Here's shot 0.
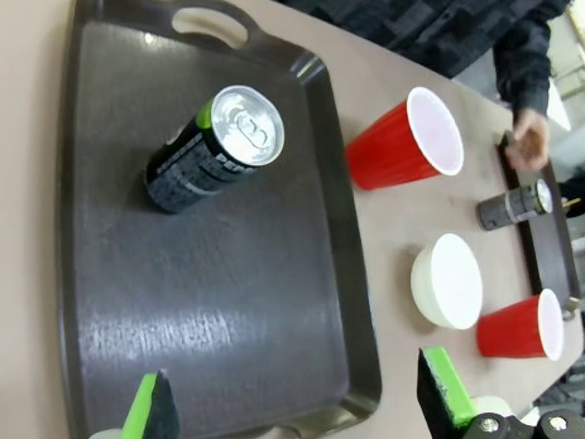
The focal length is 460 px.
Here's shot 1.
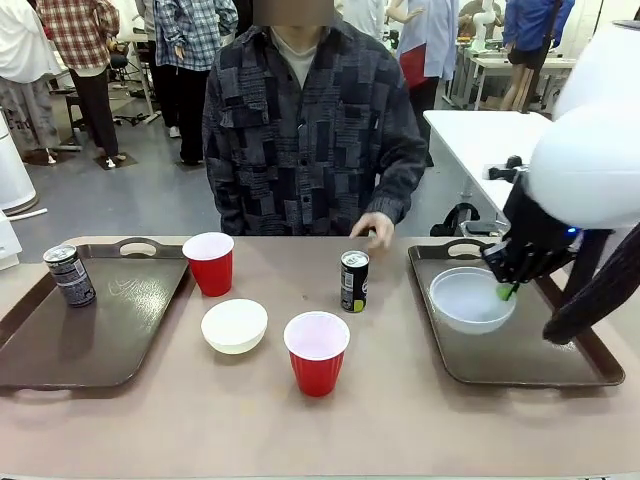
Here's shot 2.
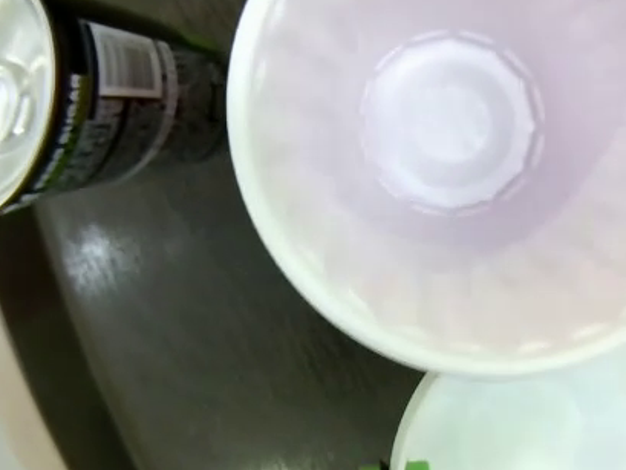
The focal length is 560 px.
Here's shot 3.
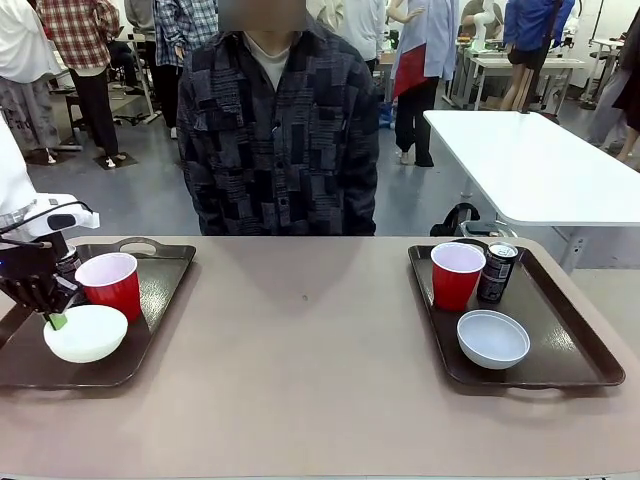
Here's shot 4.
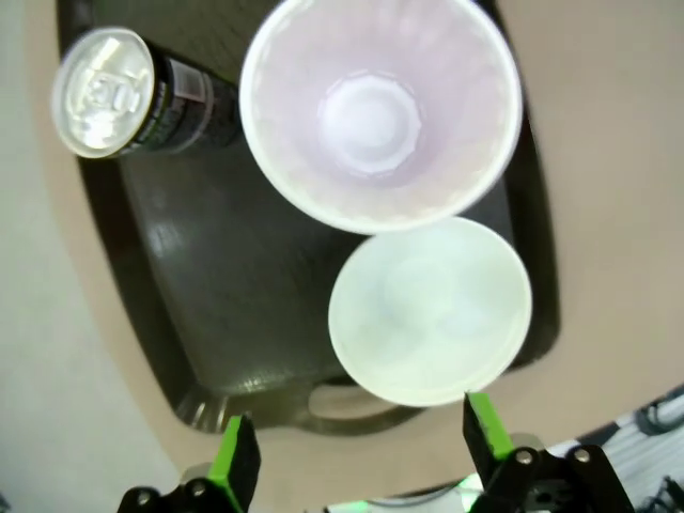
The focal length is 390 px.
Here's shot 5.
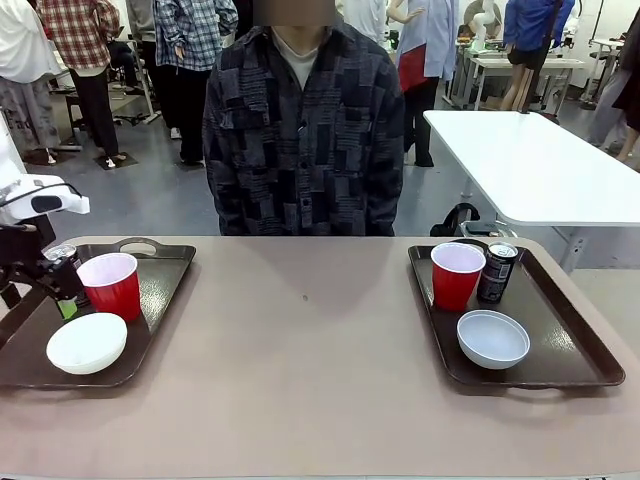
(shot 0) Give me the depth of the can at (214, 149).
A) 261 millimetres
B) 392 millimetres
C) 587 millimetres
A)
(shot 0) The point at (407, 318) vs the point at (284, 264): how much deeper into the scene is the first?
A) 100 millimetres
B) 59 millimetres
A)
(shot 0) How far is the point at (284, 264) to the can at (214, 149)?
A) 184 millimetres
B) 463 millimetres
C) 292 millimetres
A)
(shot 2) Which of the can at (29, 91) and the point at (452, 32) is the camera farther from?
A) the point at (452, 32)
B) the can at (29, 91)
A)
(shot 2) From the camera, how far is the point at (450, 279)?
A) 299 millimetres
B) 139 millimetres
B)
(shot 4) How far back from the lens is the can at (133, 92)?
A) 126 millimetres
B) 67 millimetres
A)
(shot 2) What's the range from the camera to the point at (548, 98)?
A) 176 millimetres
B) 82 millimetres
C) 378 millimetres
A)
